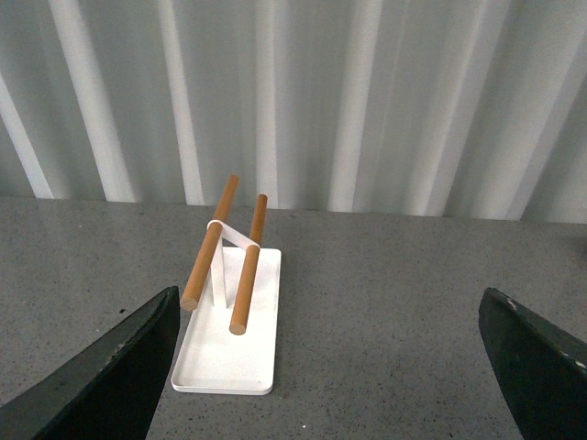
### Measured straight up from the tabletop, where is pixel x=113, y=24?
31.5 cm.

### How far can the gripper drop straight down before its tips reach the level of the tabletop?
28.3 cm.

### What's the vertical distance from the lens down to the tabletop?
35.4 cm.

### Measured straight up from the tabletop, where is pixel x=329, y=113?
19.2 cm.

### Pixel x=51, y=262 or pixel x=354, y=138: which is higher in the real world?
Pixel x=354, y=138.

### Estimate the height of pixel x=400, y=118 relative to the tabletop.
18.9 cm.

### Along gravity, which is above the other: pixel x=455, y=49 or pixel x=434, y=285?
Pixel x=455, y=49.

